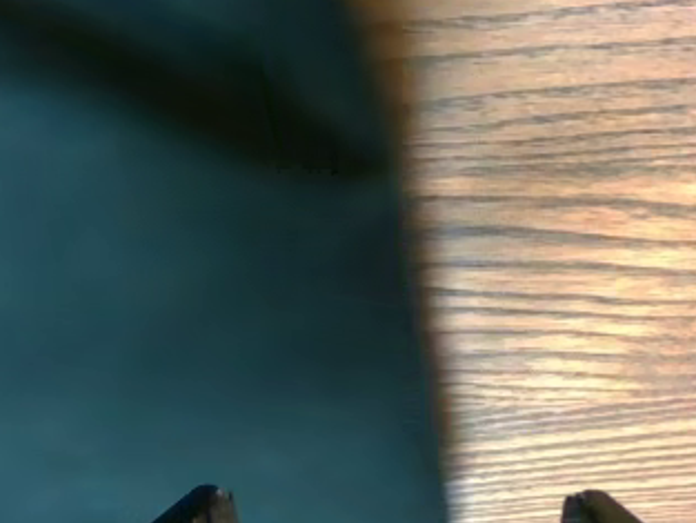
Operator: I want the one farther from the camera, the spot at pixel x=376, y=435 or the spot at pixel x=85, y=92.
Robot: the spot at pixel x=376, y=435
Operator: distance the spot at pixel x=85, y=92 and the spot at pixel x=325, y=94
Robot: 5.1 cm
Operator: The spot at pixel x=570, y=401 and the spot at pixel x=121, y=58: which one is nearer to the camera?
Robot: the spot at pixel x=121, y=58
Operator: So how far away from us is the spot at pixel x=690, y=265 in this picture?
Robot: 17.3 cm
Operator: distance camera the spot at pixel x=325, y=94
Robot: 15.5 cm
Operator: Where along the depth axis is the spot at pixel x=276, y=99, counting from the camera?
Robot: 15.6 cm
